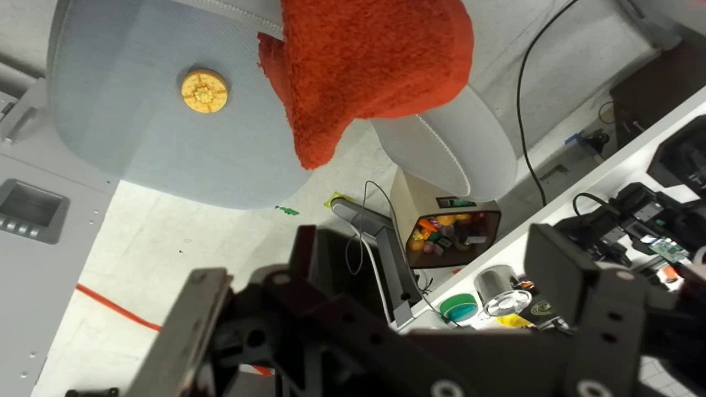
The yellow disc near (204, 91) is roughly 7.4 centimeters across.
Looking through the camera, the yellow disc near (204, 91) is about 66.4 centimeters away.
